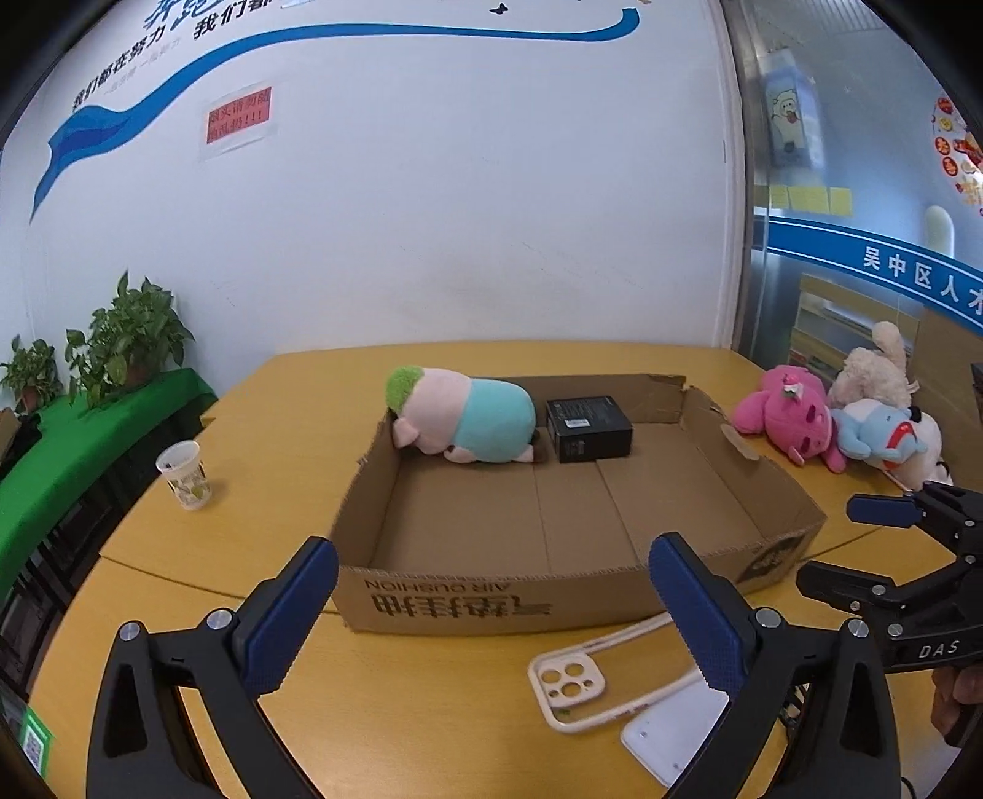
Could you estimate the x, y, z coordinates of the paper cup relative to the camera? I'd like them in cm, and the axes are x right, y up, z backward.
[-41.0, -4.7, -36.8]
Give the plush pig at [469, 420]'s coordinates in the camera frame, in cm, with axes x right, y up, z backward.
[-2.5, 0.7, -42.7]
